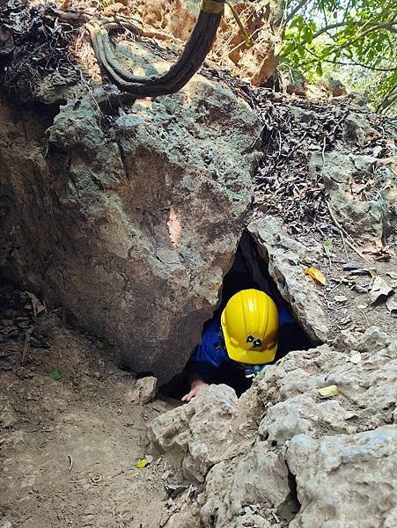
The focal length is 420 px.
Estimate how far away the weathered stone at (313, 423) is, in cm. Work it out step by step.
Edge pixels: (257, 432), (356, 415)
True size ≈ 40.7 cm
Apparent size = √((356 − 257)² + (432 − 415)²) = 100 px
Depth = focal length × true size / apparent size = 420 × 40.7 / 100 = 170.9 cm
